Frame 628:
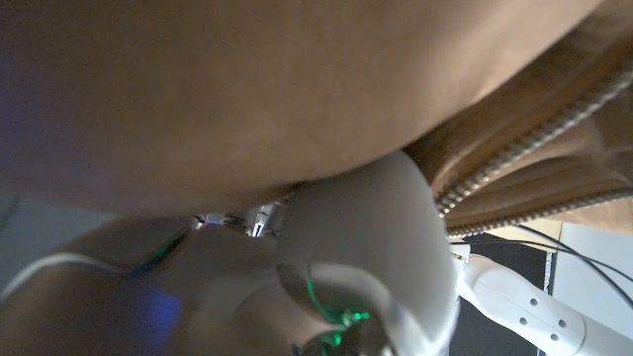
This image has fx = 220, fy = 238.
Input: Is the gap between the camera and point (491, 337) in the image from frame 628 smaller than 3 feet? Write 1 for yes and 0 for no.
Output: 0
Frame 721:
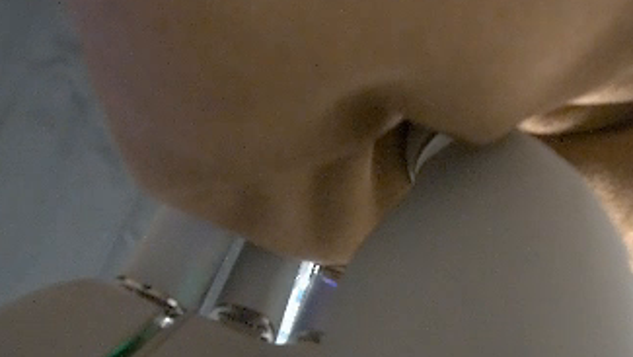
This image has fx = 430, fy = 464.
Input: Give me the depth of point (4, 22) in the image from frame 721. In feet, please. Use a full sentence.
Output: The camera's distance to point (4, 22) in the image from frame 721 comes out to 2.0 feet.
